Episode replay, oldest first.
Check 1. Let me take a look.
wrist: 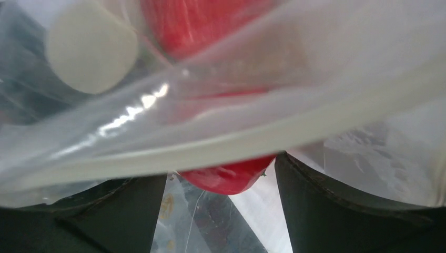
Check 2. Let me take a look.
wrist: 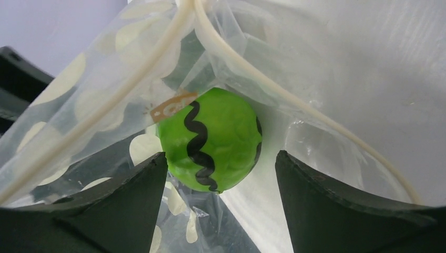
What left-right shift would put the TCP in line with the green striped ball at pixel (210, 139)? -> Roughly 5 millimetres to the left for the green striped ball at pixel (210, 139).
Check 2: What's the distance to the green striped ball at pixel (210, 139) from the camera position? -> Maybe 139 millimetres.
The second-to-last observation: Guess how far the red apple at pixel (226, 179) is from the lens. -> Somewhere near 126 millimetres.
